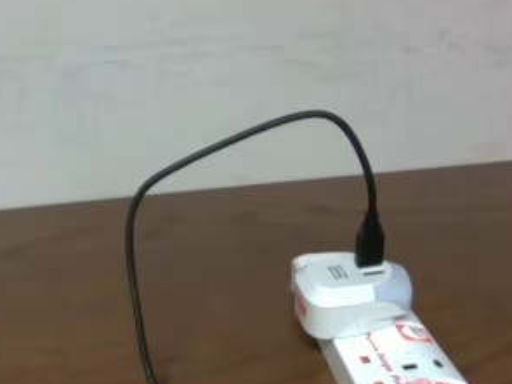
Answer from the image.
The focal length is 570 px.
The longest side of the white adapter located at <353, 299> is approximately 72 mm.
To fit around the white adapter located at <353, 299>, the fingers should spread 50 mm.
